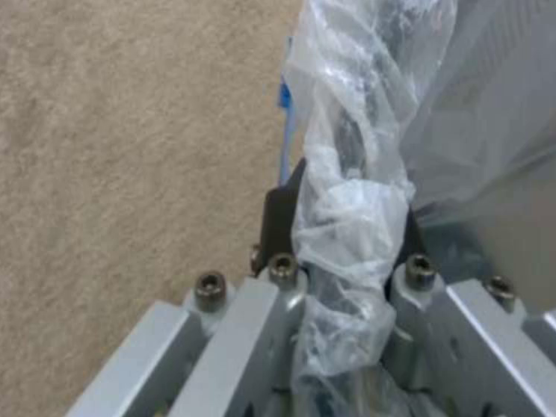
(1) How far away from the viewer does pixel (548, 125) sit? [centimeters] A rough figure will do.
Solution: 20cm.
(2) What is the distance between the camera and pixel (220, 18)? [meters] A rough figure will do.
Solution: 0.39m.
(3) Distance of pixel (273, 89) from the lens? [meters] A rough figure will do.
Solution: 0.37m.
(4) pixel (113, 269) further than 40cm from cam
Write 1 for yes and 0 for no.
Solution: 0
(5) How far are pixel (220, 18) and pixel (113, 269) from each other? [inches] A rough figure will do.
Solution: 9in.
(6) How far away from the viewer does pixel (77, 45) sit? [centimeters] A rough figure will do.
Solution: 38cm.
